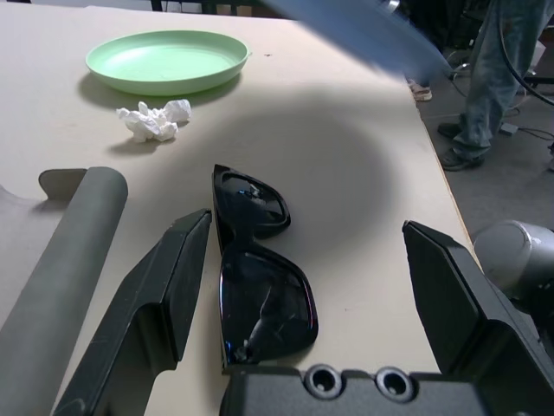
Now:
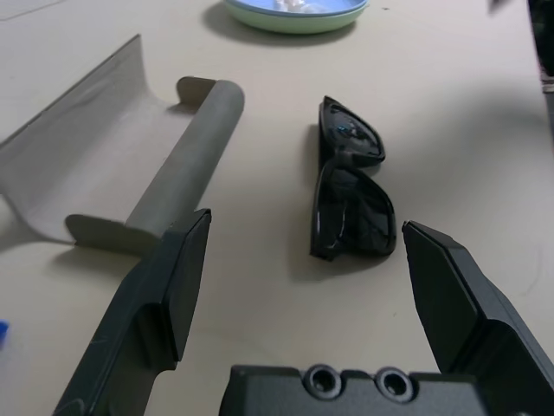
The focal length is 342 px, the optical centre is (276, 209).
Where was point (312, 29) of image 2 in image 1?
[196, 89]
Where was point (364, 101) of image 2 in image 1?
[261, 159]
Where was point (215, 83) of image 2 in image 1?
[85, 172]
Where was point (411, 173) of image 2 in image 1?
[321, 233]
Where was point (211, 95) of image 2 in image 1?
[83, 187]
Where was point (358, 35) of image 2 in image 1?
[244, 88]
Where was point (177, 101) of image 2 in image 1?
[45, 198]
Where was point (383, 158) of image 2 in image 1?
[288, 222]
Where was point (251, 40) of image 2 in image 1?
[131, 108]
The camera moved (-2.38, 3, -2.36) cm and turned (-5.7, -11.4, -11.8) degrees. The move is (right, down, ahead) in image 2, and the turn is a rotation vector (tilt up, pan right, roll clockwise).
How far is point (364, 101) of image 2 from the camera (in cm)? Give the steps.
Match in image 1: (261, 159)
Lens distortion: small
With the camera's turn undone = (261, 159) rotated by (5.7, 11.4, 11.8) degrees = (344, 128)
Disparity in y = 128 - 101 = 27 px
Pixels from centre = 128 - 209 = -81 px
Depth = (focal length * move down - pixels from centre * move ahead) / disparity = (342 * 3 - (-81) * (-2.36)) / 27 = (1026 - 191.16) / 27 = 834.84 / 27 = 30.9 cm
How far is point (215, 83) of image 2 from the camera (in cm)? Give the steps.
Match in image 1: (85, 172)
Lens distortion: small
With the camera's turn undone = (85, 172) rotated by (5.7, 11.4, 11.8) degrees = (177, 112)
Disparity in x = 177 - 215 = -38 px
Pixels from centre = 177 - 276 = -99 px
Depth = (focal length * move right - pixels from centre * move ahead) / disparity = (342 * (-2.38) - (-99) * (-2.36)) / (-38) = (-813.96 - 233.64) / (-38) = -1047.6 / (-38) = 27.6 cm
